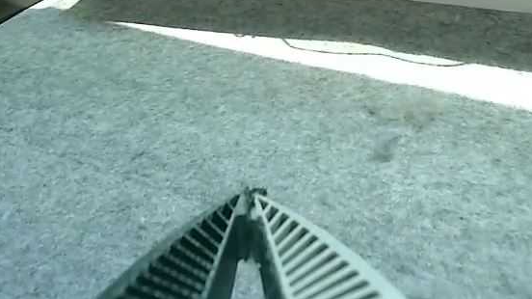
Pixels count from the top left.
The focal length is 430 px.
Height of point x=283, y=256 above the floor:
11 centimeters
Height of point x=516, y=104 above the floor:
0 centimeters
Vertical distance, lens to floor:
20 centimeters
